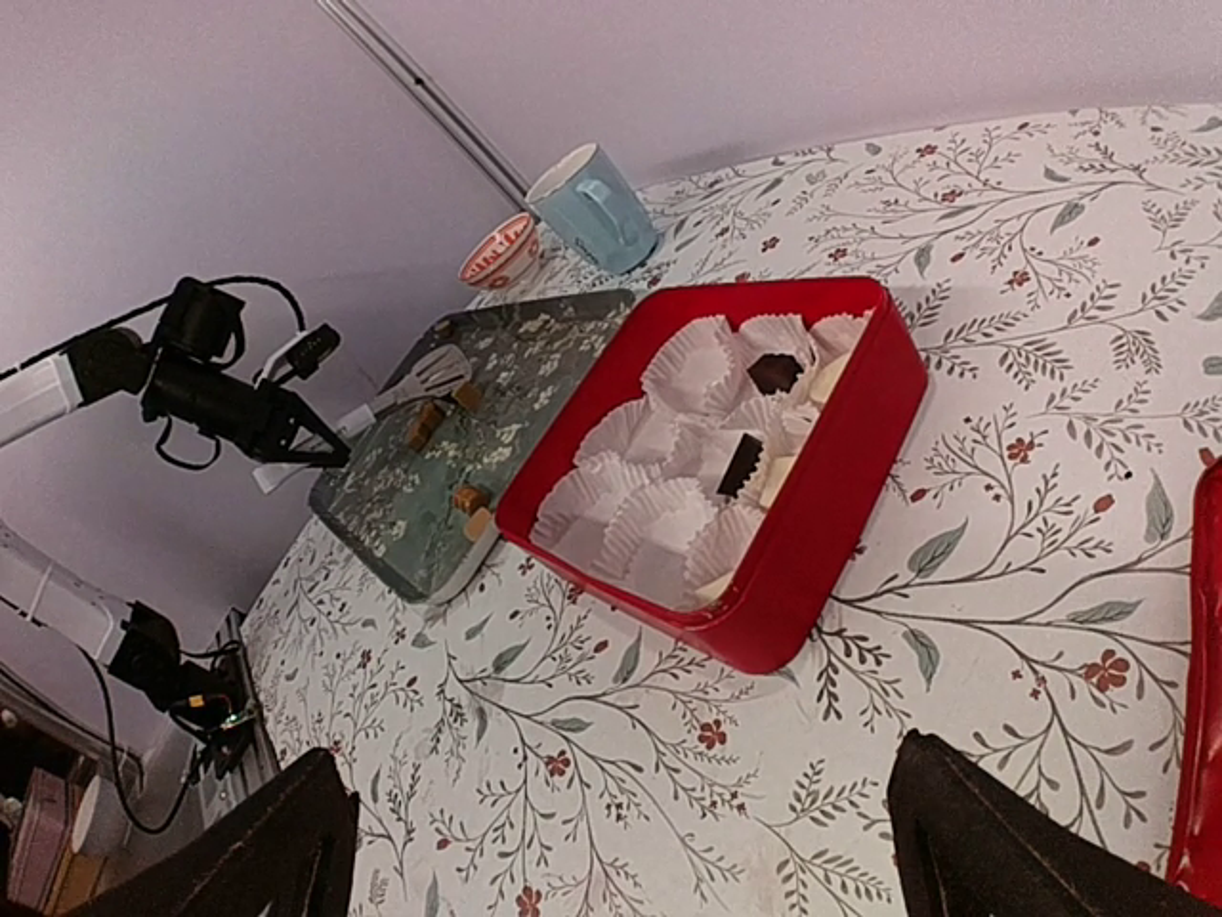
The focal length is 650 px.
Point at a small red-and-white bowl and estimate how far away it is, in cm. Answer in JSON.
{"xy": [503, 258], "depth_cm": 71.1}
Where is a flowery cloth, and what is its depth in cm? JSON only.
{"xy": [548, 759], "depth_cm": 30.6}
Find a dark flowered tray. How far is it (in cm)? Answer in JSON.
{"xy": [384, 505], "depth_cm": 61.2}
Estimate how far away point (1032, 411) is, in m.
0.249
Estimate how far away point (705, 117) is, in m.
0.594
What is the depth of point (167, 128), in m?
0.618
